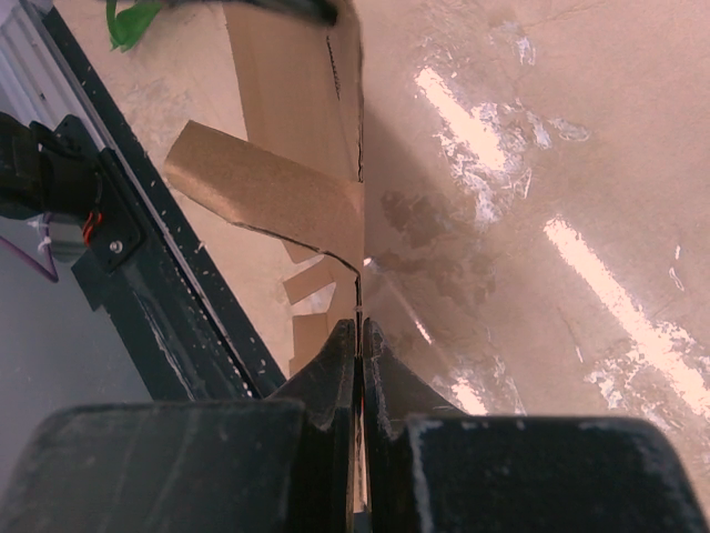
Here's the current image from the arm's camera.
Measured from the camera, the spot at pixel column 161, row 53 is 48.5 centimeters away.
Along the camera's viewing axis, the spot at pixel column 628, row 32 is 31.9 centimeters out.
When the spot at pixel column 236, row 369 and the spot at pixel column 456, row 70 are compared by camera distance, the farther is the spot at pixel column 236, row 369.
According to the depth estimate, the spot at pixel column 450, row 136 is 36.6 centimeters from the camera.
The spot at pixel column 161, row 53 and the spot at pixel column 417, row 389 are 53.8 centimeters apart.
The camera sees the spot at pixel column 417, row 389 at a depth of 8.5 centimeters.
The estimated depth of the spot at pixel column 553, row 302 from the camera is 33.5 centimeters.
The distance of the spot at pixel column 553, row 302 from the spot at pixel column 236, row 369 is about 30.2 centimeters.
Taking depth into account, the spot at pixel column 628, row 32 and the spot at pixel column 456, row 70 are 12.7 centimeters apart.
